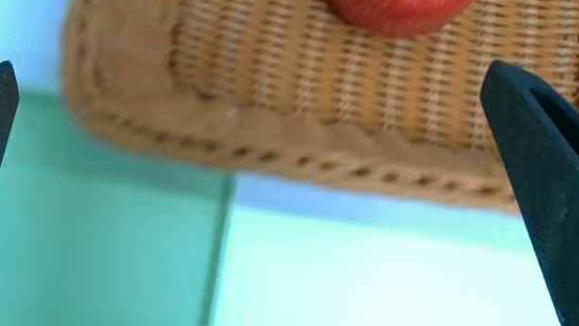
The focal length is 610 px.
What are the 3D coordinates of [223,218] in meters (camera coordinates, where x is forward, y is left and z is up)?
(0.329, 0.036, -0.029)

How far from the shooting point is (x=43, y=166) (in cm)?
31.8

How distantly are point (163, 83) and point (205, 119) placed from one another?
5.7 cm

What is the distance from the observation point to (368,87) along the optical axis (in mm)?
340

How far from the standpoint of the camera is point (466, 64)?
13.70 inches

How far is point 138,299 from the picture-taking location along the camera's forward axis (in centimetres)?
31.5

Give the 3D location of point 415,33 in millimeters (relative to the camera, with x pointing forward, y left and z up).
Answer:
(320, -63, 66)

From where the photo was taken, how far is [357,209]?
0.342 metres

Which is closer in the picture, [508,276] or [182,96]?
[182,96]

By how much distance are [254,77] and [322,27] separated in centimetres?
4.8

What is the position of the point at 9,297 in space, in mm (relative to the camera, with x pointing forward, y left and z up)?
(306, 145, -70)

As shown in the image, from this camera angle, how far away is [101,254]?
0.316 m

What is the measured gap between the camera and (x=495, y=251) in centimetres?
34.9

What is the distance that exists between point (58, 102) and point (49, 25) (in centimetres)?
4.8

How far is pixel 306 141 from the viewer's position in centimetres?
26.5

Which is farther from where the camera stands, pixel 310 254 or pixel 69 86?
pixel 310 254

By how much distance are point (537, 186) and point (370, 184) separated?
0.148m

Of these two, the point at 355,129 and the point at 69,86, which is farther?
the point at 355,129

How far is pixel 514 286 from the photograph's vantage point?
1.140ft

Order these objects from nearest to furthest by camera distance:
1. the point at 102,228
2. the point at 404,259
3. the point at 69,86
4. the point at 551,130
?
the point at 551,130 < the point at 69,86 < the point at 102,228 < the point at 404,259

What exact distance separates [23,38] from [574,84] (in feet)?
1.006

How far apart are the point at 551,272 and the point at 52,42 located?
30.1 cm

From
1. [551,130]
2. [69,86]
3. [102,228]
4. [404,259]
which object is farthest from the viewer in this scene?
[404,259]
